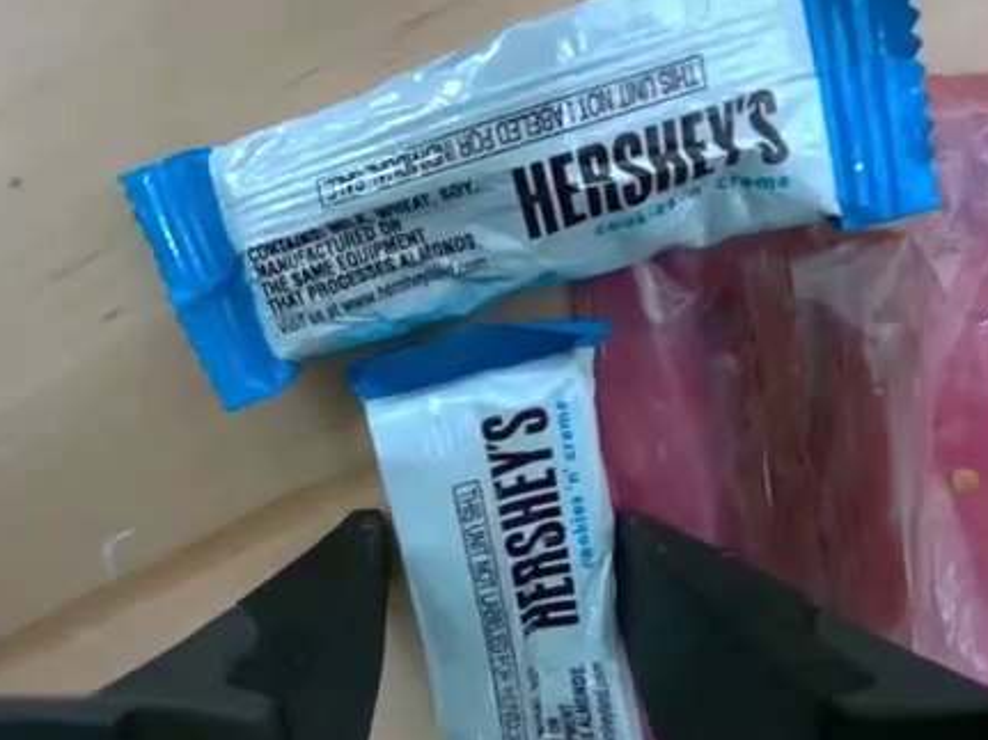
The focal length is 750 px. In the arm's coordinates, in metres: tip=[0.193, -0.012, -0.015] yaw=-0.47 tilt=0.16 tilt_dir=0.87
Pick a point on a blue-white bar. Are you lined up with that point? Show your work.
Blue-white bar: pixel (521, 576)
Where the gripper would land: (503, 541)
Error right in the image ≈ 0.000 m
Error up in the image ≈ 0.001 m
Image right, in the arm's axes = (cos(yaw), sin(yaw)) = (cos(-0.47), sin(-0.47)) = (0.892, -0.453)
Image up, in the arm's axes = (-sin(yaw), cos(yaw)) = (0.453, 0.892)
Move = error right · image right + error up · image up = 0.000 · (0.892, -0.453) + 0.001 · (0.453, 0.892) = (0.000, 0.001) m
New position = tip + move = (0.193, -0.012) + (0.000, 0.001) = (0.193, -0.011) m
Distance to move = √(0.000² + 0.001²) = 0.001 m
Lined up (within 0.02 m)? 0.001 < 0.02, so yes
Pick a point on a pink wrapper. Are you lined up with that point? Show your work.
Pink wrapper: pixel (865, 429)
Where the gripper would land: (503, 541)
Error right in the image ≈ 0.050 m
Error up in the image ≈ 0.017 m
Image right, in the arm's axes = (cos(yaw), sin(yaw)) = (cos(-0.47), sin(-0.47)) = (0.892, -0.453)
Image up, in the arm's axes = (-sin(yaw), cos(yaw)) = (0.453, 0.892)
Move = error right · image right + error up · image up = 0.050 · (0.892, -0.453) + 0.017 · (0.453, 0.892) = (0.052, -0.007) m
New position = tip + move = (0.193, -0.012) + (0.052, -0.007) = (0.245, -0.019) m
Distance to move = √(0.052² + (-0.007)²) = 0.052 m
Lined up (within 0.02 m)? 0.052 ≥ 0.02, so no
